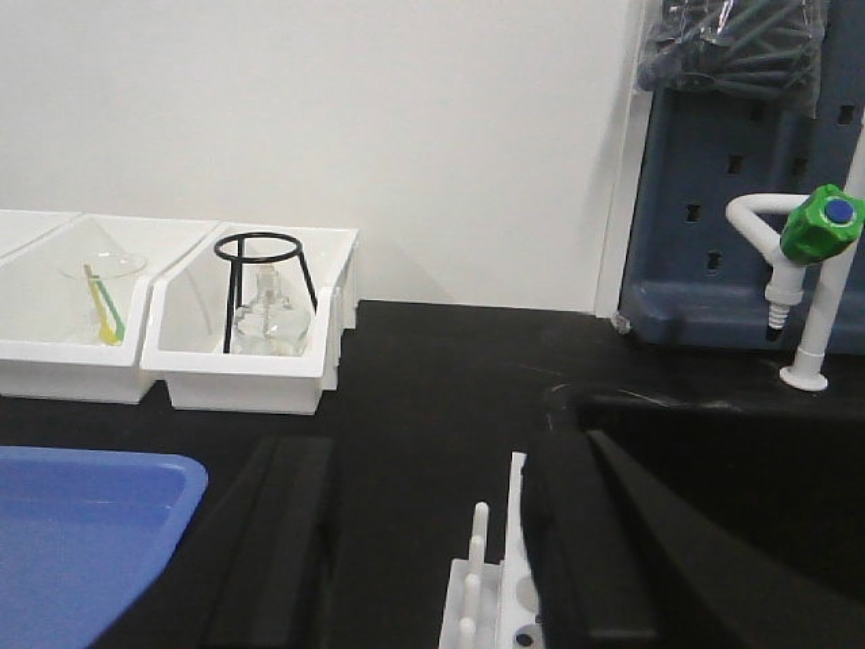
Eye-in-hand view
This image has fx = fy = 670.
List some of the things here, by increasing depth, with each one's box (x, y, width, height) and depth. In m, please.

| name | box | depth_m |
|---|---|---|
| black sink | [523, 387, 342, 262] | 0.084 |
| green lab faucet | [727, 141, 138, 251] | 0.430 |
| blue tray | [0, 446, 207, 203] | 0.460 |
| white plastic bin | [0, 215, 216, 188] | 0.570 |
| white plastic bin | [142, 223, 216, 191] | 0.612 |
| clear plastic bag | [637, 0, 190, 116] | 0.622 |
| clear glass bottle | [231, 264, 80, 92] | 0.643 |
| blue pegboard | [620, 0, 245, 354] | 0.776 |

